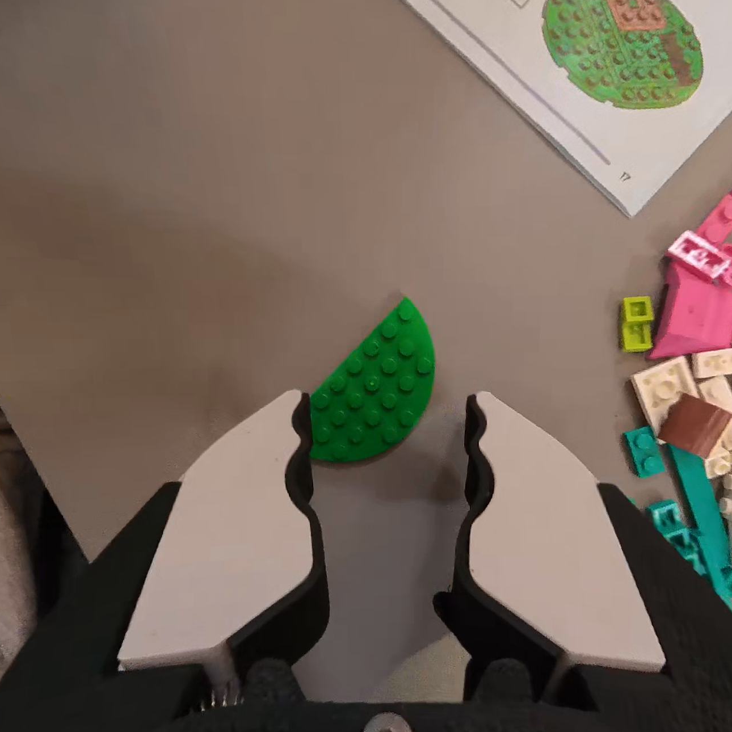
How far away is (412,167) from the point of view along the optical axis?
15.5 centimetres

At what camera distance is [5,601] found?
23.8 cm

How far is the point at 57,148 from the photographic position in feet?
0.55

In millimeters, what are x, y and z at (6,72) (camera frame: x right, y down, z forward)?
(-115, -92, 171)

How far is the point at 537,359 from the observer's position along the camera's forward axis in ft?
0.49

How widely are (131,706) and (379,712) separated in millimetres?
31

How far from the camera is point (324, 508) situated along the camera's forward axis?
0.513 feet

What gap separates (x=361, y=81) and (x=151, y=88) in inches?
2.68

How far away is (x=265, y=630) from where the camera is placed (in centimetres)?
6.2

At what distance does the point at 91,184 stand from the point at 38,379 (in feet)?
0.23

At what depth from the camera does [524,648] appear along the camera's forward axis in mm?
60

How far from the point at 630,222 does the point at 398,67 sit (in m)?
0.09

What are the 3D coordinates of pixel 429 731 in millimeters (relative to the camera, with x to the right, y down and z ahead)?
(7, 41, 45)

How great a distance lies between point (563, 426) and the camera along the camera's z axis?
14.8 cm

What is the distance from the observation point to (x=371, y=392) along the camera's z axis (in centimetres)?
15.2

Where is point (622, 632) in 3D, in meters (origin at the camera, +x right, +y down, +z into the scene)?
(0.037, 0.038, 0.058)
